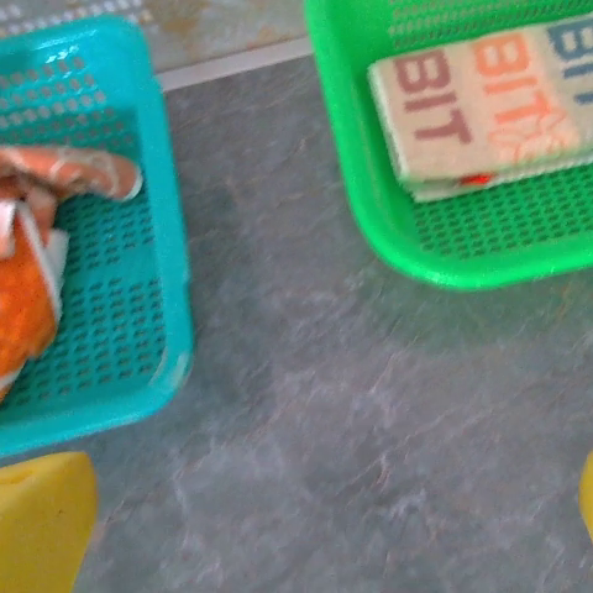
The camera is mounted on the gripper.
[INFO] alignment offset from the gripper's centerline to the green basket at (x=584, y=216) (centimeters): 18 right, then 3 down
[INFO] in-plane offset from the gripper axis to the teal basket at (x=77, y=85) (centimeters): 18 left, then 6 up
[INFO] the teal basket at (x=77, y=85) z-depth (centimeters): 34
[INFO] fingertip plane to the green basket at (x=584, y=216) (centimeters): 27
